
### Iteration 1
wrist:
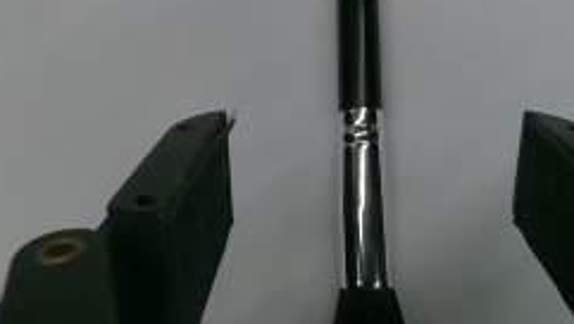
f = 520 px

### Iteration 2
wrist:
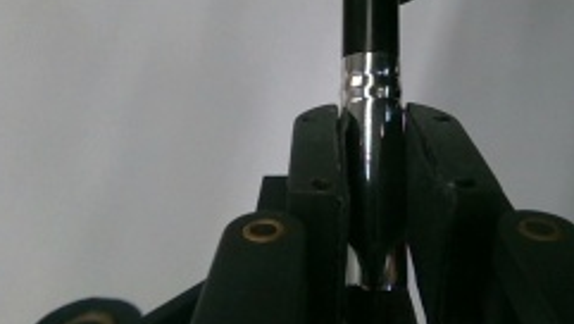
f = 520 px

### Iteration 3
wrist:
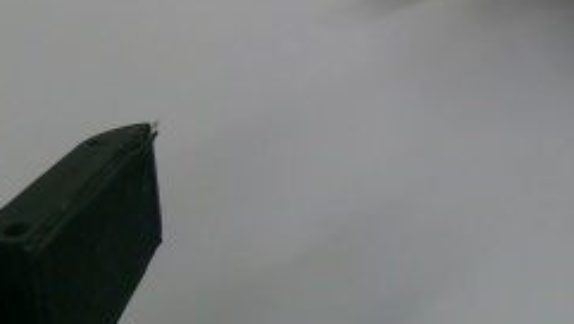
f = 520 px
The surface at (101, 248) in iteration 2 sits 0.22 meters from the camera.
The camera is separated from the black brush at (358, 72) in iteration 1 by 0.14 meters.
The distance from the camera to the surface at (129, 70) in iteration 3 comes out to 0.26 meters.
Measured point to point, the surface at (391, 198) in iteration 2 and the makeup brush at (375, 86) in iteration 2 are 0.02 meters apart.
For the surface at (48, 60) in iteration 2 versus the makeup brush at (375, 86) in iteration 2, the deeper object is the surface at (48, 60) in iteration 2.
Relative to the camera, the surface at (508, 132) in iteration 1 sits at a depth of 0.14 meters.
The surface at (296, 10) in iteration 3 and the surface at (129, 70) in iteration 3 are 0.10 meters apart.
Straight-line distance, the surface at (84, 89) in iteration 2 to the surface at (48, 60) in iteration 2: 0.02 meters.
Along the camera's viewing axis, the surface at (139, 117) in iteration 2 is 0.22 meters out.
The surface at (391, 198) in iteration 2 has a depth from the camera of 0.09 meters.
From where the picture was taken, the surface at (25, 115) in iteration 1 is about 0.17 meters away.
